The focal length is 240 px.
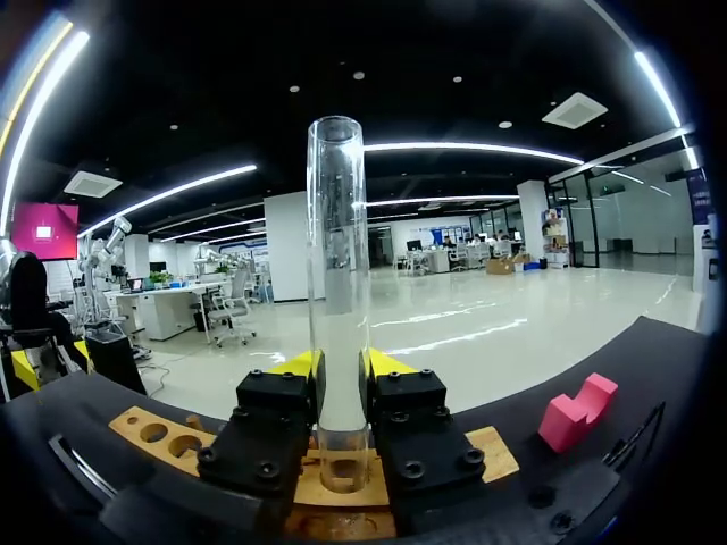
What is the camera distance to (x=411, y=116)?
279.5cm

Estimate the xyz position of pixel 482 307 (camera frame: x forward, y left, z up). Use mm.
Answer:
(3035, -1919, -616)

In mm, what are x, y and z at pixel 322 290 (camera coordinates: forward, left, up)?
(89, 10, -10)

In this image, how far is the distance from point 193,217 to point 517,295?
6.905 m

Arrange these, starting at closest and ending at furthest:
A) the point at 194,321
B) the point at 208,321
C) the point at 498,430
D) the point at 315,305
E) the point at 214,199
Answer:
1. the point at 315,305
2. the point at 498,430
3. the point at 208,321
4. the point at 194,321
5. the point at 214,199

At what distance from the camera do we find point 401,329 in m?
2.701

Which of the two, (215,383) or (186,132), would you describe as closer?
(215,383)

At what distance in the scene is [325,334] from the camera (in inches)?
3.37

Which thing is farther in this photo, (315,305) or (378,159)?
(378,159)

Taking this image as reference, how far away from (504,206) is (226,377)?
680.2 centimetres

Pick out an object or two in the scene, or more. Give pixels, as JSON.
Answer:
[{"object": "clear glass test tube", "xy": [335, 261]}, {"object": "small pink notched block", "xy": [578, 411]}]

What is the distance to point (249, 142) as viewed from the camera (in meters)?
2.778

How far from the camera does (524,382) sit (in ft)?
3.910

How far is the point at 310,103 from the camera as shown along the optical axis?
236.9 cm

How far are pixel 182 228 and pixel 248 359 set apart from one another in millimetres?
4776

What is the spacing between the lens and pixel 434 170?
14.934 feet

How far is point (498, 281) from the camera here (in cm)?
434.8

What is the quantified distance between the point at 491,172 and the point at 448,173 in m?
1.140
